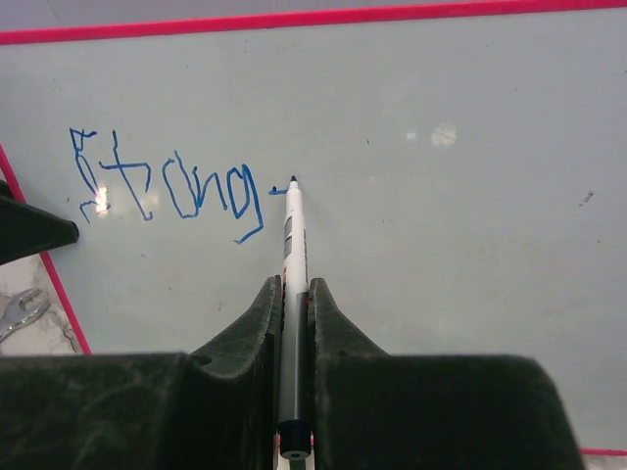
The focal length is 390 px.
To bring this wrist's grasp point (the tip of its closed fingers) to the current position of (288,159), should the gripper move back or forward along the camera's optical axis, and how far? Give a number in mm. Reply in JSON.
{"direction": "forward", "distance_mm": 51}

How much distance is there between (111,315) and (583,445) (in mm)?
361

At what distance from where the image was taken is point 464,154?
191mm

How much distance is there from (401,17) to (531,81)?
6.7 cm

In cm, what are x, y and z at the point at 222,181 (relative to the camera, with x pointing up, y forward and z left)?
(3.1, 20.9, 5.1)

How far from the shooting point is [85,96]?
0.19 meters

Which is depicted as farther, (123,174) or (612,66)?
(123,174)

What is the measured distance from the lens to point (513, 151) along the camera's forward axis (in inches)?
7.43

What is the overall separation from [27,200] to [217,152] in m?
0.12

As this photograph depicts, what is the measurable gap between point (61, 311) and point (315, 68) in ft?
1.34

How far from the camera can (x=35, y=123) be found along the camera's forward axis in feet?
0.66

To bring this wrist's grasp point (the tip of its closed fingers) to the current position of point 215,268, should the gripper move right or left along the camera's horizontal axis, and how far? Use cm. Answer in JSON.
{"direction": "left", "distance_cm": 5.7}

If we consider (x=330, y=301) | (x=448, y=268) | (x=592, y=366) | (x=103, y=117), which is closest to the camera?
(x=330, y=301)

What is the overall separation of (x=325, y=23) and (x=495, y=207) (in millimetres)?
125

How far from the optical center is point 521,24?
16.4 cm

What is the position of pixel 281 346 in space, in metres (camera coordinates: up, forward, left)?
(-0.031, 0.111, 0.010)

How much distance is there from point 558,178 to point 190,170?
192mm

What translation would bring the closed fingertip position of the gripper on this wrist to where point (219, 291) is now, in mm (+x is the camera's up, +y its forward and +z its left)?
(-14, 95, 56)

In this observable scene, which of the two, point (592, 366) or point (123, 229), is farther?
point (592, 366)

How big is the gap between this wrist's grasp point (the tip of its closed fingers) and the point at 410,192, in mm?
89

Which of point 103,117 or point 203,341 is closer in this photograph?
point 103,117

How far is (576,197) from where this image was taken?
197 millimetres

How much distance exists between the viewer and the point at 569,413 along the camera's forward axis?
10.65 inches

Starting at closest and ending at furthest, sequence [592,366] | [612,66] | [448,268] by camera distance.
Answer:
[612,66]
[448,268]
[592,366]

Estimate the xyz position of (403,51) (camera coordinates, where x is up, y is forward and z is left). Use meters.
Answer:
(0.084, 0.172, -0.039)

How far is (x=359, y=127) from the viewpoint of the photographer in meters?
0.19

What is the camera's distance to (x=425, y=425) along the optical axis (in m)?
0.03
